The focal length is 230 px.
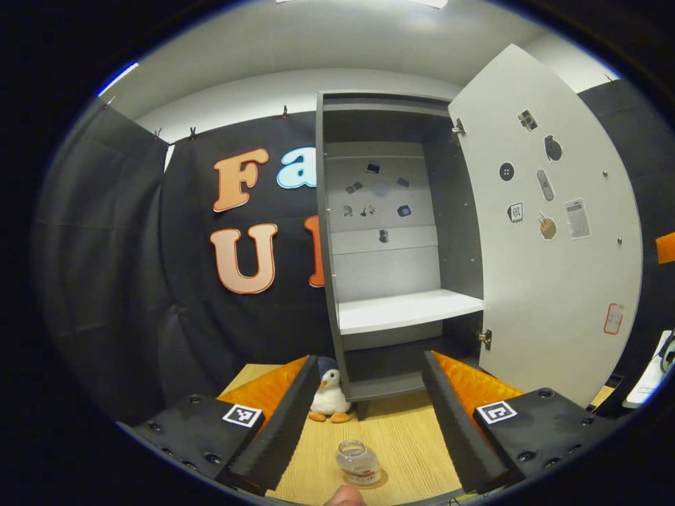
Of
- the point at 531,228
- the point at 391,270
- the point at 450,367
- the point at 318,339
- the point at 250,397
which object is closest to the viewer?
the point at 250,397

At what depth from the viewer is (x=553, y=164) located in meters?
0.20

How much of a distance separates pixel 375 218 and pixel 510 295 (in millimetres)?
512

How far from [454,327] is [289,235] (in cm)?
74.1

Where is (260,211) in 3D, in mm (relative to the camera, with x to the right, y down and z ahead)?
(-345, -207, 952)

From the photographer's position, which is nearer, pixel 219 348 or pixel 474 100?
pixel 474 100

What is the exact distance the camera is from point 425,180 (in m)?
0.76

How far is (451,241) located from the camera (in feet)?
2.07

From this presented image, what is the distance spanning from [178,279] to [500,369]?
1.25 meters

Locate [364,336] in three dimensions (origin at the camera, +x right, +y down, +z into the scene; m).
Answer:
(0.084, 0.319, 0.717)

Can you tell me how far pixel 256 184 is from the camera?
966 mm

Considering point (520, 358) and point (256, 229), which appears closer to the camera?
point (520, 358)

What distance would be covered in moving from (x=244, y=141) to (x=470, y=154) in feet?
3.48

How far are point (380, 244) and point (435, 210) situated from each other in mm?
241

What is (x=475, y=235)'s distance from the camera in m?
0.49

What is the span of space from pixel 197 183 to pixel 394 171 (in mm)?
966

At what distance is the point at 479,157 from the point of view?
0.41 metres

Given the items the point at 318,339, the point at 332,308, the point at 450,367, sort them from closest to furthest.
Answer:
the point at 450,367 → the point at 332,308 → the point at 318,339

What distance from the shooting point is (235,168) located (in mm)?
972

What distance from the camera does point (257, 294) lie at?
36.73 inches

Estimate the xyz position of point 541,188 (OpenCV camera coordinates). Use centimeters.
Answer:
(32.6, -12.5, 24.2)

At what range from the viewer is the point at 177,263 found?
0.89m

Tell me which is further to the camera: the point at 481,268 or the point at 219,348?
the point at 219,348
